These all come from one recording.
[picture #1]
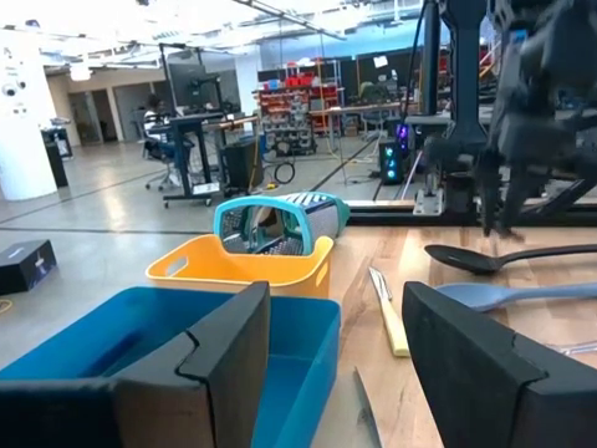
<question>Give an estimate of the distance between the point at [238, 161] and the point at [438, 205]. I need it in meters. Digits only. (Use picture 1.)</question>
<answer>3.16</answer>
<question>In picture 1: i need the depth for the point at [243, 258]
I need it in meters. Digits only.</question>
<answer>0.53</answer>
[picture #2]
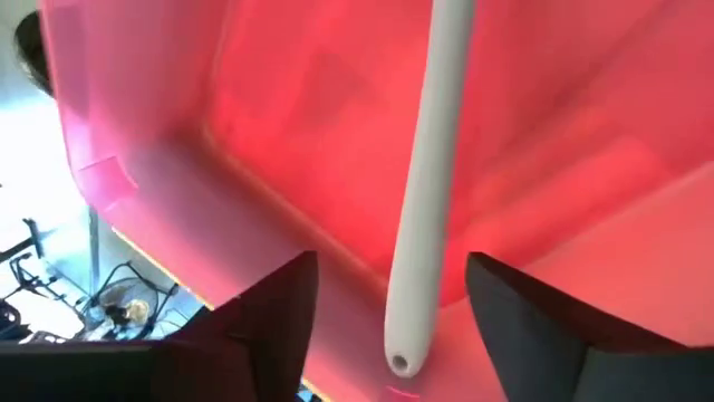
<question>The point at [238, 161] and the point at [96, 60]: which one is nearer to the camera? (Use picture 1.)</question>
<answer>point at [238, 161]</answer>
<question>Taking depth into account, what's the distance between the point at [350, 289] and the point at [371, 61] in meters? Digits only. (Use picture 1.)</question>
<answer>4.40</answer>
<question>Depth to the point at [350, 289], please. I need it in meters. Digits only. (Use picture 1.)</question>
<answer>0.45</answer>
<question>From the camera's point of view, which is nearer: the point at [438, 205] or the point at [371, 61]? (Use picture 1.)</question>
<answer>point at [438, 205]</answer>
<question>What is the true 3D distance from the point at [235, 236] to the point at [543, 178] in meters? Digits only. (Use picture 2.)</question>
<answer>0.14</answer>
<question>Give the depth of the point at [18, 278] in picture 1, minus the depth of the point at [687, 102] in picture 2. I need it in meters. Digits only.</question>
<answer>2.43</answer>
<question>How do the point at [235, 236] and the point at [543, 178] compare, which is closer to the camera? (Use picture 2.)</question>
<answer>point at [543, 178]</answer>
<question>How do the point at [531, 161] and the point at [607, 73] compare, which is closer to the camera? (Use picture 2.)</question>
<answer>point at [607, 73]</answer>
